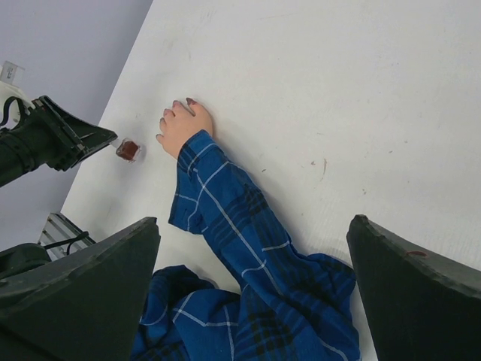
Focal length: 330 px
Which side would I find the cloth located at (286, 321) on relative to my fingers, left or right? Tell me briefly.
I'm going with right.
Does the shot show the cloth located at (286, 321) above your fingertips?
No.
